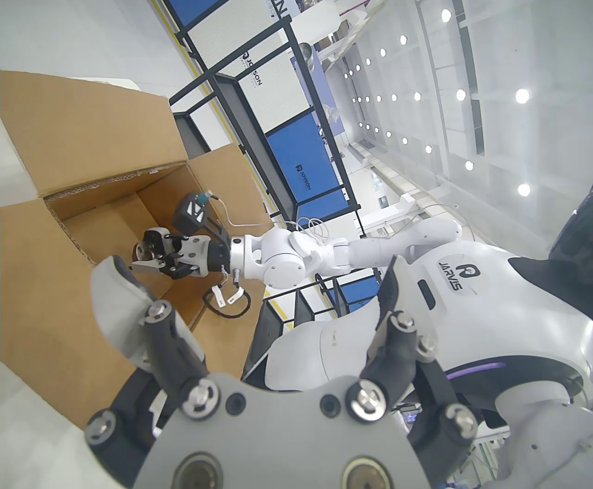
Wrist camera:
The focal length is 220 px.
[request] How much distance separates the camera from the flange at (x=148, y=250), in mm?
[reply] 388
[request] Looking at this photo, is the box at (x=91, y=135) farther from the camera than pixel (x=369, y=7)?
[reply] nope
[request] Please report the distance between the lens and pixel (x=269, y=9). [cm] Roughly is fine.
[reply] 222
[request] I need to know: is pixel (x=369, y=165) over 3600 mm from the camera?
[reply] yep
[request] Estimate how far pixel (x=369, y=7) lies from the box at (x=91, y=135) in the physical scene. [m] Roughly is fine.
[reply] 5.94
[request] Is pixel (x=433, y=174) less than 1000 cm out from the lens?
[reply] yep
